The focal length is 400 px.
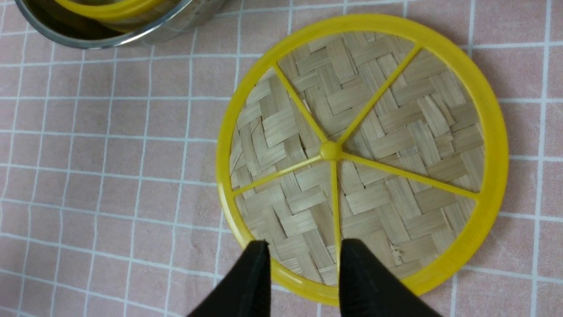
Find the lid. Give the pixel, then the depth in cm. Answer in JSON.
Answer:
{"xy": [373, 145], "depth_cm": 28.6}

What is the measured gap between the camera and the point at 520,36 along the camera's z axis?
288mm

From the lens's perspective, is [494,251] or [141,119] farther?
[141,119]

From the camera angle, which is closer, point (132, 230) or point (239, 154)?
point (239, 154)

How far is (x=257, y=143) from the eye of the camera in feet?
1.082

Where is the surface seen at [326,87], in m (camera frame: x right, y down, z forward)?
(0.028, -0.060, 0.309)

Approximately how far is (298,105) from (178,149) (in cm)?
14.3

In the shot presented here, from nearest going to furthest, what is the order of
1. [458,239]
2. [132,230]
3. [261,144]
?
[458,239]
[261,144]
[132,230]

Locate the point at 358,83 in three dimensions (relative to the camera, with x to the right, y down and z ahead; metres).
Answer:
(0.051, -0.062, 0.299)

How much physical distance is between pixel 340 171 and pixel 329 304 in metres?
0.100

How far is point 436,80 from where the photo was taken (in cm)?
28.5

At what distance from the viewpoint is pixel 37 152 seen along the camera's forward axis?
46.2 centimetres

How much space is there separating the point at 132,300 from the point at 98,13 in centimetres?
26.8

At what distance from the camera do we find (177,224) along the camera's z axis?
1.254ft

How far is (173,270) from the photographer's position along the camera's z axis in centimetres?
37.9

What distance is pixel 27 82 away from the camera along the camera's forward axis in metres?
0.478

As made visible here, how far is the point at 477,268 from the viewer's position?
11.19 inches

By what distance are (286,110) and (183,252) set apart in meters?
0.170
